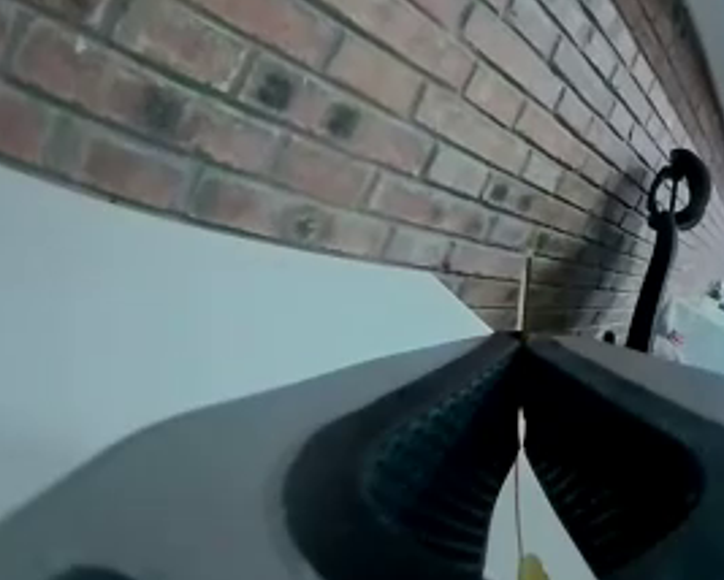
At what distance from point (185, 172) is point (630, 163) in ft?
2.846

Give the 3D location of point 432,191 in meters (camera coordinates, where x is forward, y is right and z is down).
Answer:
(0.528, 0.088, -0.126)

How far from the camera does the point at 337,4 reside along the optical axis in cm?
33.8

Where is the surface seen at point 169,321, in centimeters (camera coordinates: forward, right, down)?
(32.2, -13.9, 2.7)

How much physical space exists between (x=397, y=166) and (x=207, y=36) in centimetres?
25.2

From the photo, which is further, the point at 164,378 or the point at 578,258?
the point at 578,258

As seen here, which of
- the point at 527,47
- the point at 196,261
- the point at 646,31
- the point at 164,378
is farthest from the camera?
the point at 646,31

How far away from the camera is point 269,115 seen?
0.383 meters

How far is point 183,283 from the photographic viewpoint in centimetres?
36.0

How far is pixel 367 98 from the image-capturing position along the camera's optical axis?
413 millimetres

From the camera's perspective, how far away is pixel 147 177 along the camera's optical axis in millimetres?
374

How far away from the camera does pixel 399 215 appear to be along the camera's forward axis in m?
0.527

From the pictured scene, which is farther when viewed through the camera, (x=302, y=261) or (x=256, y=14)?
(x=302, y=261)

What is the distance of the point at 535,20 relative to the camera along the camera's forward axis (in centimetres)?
43.3

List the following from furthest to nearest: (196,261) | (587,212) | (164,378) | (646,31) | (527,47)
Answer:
(587,212)
(646,31)
(527,47)
(196,261)
(164,378)

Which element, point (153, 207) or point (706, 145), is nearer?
point (153, 207)

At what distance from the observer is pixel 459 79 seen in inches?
17.47

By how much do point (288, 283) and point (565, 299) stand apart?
27.89 inches

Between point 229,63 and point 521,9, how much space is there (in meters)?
0.369

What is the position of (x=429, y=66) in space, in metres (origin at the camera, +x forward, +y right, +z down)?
(0.418, 0.065, -0.249)

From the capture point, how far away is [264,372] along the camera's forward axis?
1.087 ft

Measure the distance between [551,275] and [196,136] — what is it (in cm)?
70.7

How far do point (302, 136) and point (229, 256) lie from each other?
0.135 meters
